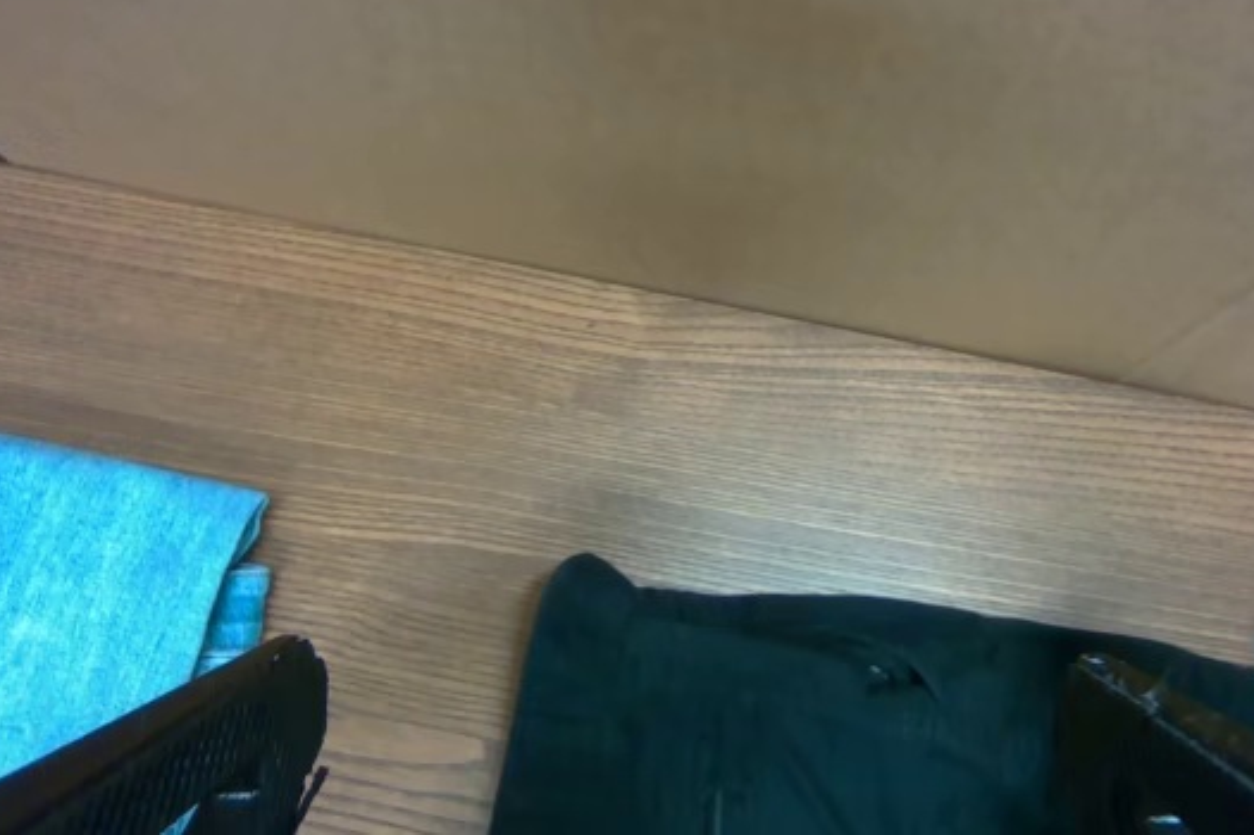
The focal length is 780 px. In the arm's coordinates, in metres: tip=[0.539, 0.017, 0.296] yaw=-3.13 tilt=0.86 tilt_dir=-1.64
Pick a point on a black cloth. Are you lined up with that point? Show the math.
Black cloth: at (728, 714)
Where the gripper would land if lowered vertically: (631, 723)
Error right in the image ≈ 0.045 m
Error up in the image ≈ 0.004 m
Image right, in the arm's axes = (cos(yaw), sin(yaw)) = (cos(-3.13), sin(-3.13)) = (-1.000, -0.012)
Image up, in the arm's axes = (-sin(yaw), cos(yaw)) = (0.012, -1.000)
Move = error right · image right + error up · image up = 0.045 · (-1.000, -0.012) + 0.004 · (0.012, -1.000) = (-0.045, -0.005) m
Goal = tip + move = (0.539, 0.017) + (-0.045, -0.005) = (0.494, 0.012) m
Length of the move = √((-0.045)² + (-0.005)²) = 0.045 m
Lined up (within 0.02 m)? 0.045 ≥ 0.02, so no
